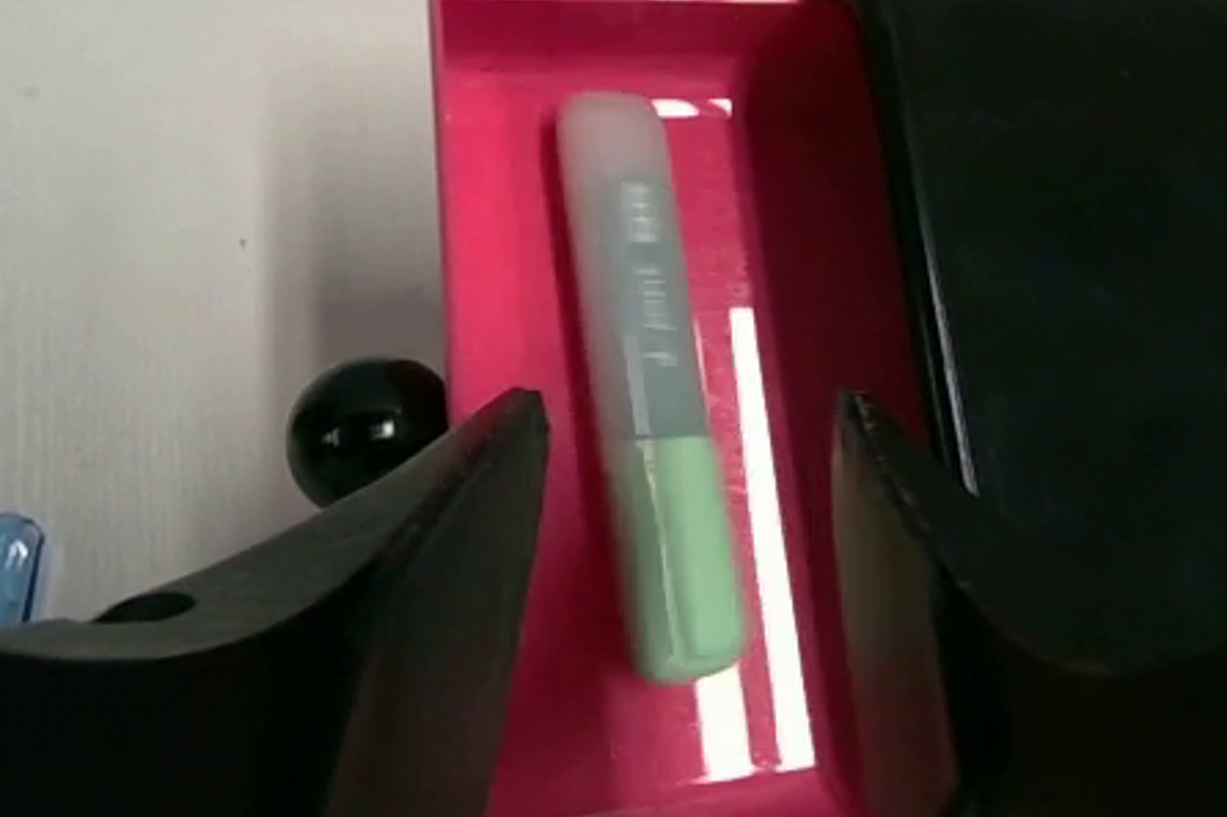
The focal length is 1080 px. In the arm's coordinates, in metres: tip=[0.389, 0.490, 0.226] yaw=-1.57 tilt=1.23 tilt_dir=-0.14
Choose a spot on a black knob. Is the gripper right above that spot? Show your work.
Black knob: pixel (367, 416)
Spot straight below the gripper: (579, 481)
Gap right in the image ~ -0.041 m
Gap up in the image ~ 0.007 m
Image right, in the arm's axes = (cos(yaw), sin(yaw)) = (cos(-1.57), sin(-1.57)) = (0.001, -1.000)
Image up, in the arm's axes = (-sin(yaw), cos(yaw)) = (1.000, 0.001)
Move = gap right * image right + gap up * image up = -0.041 * (0.001, -1.000) + 0.007 * (1.000, 0.001) = (0.007, 0.041) m
Target = tip + move = (0.389, 0.490) + (0.007, 0.041) = (0.396, 0.531) m
Length of the move = sqrt(0.007**2 + 0.041**2) = 0.042 m
Lined up (within 0.02 m)? 0.042 >= 0.02, so no
